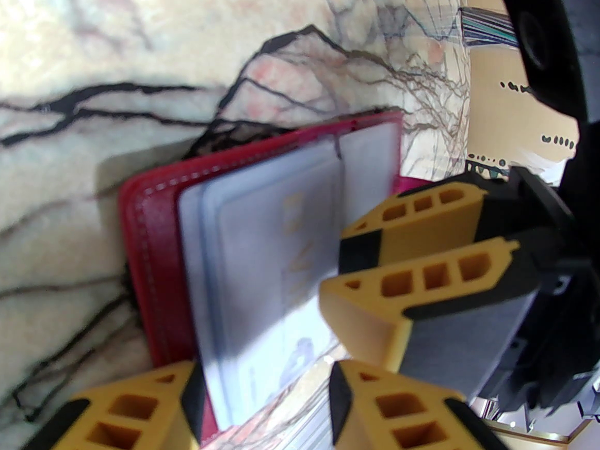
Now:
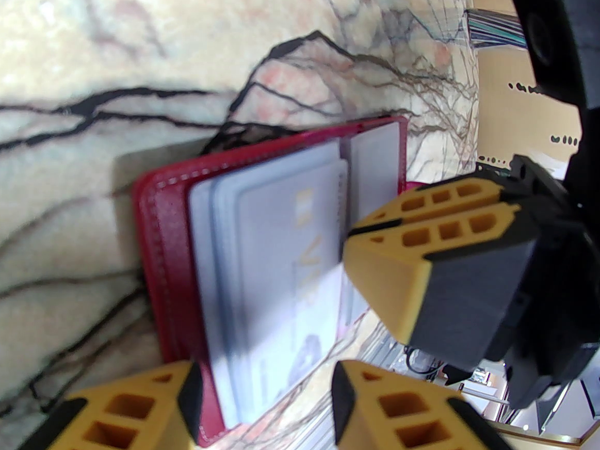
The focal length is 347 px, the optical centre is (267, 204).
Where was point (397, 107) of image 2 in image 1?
[390, 105]
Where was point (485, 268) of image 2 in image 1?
moved
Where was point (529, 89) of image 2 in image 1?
[521, 88]
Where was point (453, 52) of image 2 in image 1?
[446, 50]
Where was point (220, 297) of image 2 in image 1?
[210, 303]
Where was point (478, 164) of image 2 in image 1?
[468, 162]
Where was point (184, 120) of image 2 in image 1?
[170, 117]
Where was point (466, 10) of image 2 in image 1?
[460, 8]
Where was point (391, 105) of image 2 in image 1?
[384, 102]
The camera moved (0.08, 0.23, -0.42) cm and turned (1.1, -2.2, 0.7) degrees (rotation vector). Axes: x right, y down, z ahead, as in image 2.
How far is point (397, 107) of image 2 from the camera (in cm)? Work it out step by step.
Match in image 1: (390, 105)
Lens distortion: too large to triangulate
Depth by eye: about 17.7 cm
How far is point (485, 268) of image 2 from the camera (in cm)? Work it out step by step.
Match in image 1: it moved, so can't triangulate
Depth by eye: about 8.2 cm
